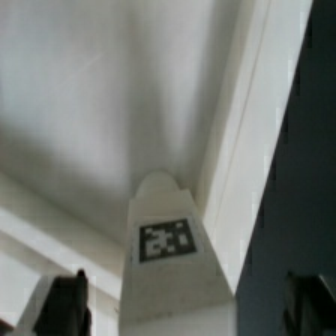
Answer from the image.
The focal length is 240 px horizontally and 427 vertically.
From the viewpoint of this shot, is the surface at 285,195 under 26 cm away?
yes

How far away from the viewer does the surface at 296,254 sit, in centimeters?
roughly 16.2 cm

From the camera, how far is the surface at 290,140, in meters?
roughly 0.154 m

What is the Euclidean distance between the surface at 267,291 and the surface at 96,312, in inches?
roughly 4.4 in

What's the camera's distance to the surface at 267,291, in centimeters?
roughly 16.3 cm

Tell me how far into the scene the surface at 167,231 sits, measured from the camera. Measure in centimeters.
roughly 9.5 cm

